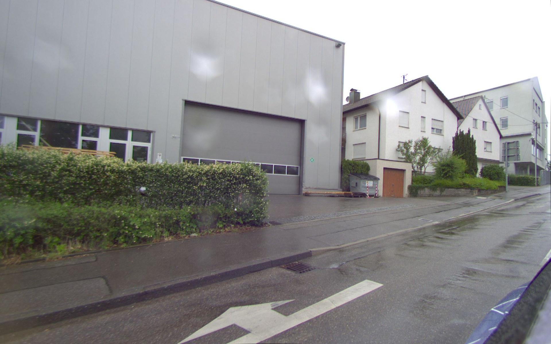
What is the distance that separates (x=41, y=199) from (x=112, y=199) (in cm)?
128

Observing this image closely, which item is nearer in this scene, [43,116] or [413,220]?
[413,220]

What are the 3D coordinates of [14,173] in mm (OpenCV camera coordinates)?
(-4987, 88, 5521)

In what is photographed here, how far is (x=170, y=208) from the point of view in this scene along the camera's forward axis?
246 inches

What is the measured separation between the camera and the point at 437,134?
2803 centimetres

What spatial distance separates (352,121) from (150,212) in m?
26.2

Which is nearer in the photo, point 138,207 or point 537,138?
point 138,207

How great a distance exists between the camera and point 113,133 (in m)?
14.6

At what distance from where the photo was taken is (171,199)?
266 inches

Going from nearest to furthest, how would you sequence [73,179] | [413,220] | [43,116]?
[73,179]
[413,220]
[43,116]

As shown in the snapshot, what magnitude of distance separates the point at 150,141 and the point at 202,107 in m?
3.54

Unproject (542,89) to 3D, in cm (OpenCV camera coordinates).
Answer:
(4640, -1301, 4885)

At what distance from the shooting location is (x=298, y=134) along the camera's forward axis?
64.2ft

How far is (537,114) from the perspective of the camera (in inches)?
1810

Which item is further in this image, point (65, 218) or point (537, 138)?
point (537, 138)

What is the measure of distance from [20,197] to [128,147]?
394 inches

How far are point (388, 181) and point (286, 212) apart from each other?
14.5 metres

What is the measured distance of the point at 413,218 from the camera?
380 inches

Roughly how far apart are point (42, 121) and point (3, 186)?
1298 cm

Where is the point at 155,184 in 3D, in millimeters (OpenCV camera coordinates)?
(-2627, 347, 6420)

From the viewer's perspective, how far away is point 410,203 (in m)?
14.3

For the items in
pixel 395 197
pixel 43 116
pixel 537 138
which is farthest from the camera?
pixel 537 138

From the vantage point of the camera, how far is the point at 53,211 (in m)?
4.93
